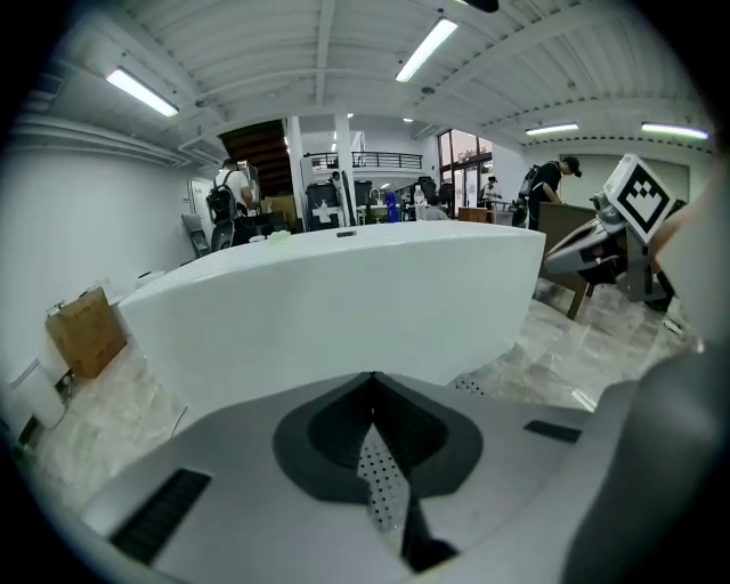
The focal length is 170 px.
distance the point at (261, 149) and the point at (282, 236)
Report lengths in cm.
That's roughly 329.3 centimeters.
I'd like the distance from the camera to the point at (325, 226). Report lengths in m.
Its depth is about 2.335 meters.
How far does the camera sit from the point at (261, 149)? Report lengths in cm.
It's about 238.4 centimeters away.
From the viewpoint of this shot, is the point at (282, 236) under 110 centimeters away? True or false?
true
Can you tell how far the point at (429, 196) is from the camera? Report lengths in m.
Roughly 3.366 meters from the viewpoint.
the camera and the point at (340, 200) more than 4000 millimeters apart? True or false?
false
